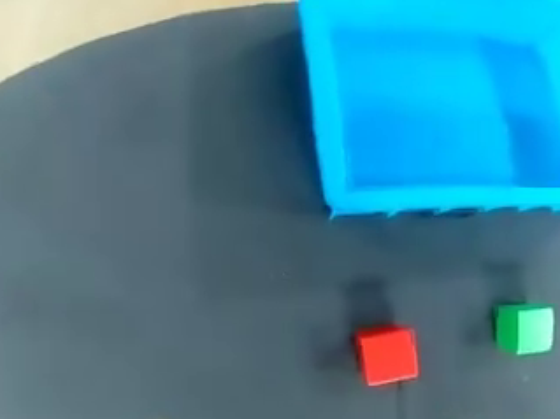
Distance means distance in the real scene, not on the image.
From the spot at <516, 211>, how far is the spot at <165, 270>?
25 centimeters.
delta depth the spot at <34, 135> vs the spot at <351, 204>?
10 centimeters.
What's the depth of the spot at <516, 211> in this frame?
23 centimeters.
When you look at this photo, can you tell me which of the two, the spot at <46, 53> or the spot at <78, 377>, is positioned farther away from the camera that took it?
The spot at <46, 53>.
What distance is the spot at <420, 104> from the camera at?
24 centimeters.
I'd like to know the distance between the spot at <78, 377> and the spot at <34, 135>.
20 centimeters.
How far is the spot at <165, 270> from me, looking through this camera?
23 centimeters.
